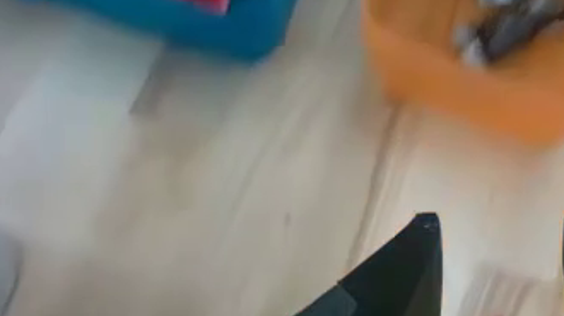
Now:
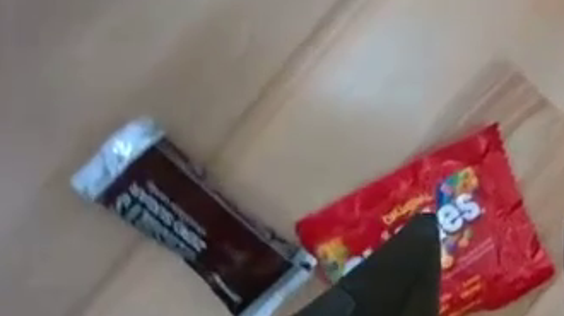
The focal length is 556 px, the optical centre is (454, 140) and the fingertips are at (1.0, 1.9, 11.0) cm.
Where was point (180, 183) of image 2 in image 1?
out of view
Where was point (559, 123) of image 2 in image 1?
[551, 292]
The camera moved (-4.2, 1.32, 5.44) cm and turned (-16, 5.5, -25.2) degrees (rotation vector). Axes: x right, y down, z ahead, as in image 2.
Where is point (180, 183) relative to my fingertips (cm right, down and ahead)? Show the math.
Same point in image 1: out of view, so can't triangulate
Estimated depth ≈ 17.6 cm
Right of the camera = (x − centre x) × depth / focal length = (180 − 454) × 17.6 / 556 = -8.7 cm
Down from the camera = (y − centre y) × depth / focal length = (183 − 140) × 17.6 / 556 = 1.4 cm
From the fingertips = (right, down, depth) − fingertips = (-8.7, 1.4, 17.6) − (1.0, 1.9, 11.0) = (-9.7, -0.5, 6.6) cm
Would closing now pinch that exact spot? no
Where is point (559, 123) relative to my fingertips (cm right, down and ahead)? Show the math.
Same point in image 1: (551, 292)
Lens distortion: small
With the camera's turn undone = (551, 292) rotated by (16, -5.5, 25.2) degrees = (458, 151)
Shift in x = 458 − 559 = -101 px
Pixels from centre = 458 − 454 = 4 px
Depth = (focal length × move right − pixels from centre × move ahead) / shift = (556 × (-4.2) − 4 × 5.44) / (-101) = (-2335.2 − 21.76) / (-101) = -2356.96 / (-101) = 23.3 cm
Right of the camera = (x − centre x) × depth / focal length = (559 − 454) × 23.3 / 556 = 4.4 cm
Down from the camera = (y − centre y) × depth / focal length = (123 − 140) × 23.3 / 556 = -0.7 cm
From the fingertips = (right, down, depth) − fingertips = (4.4, -0.7, 23.3) − (1.0, 1.9, 11.0) = (3.4, -2.6, 12.3) cm
Would closing now pinch that exact spot? no
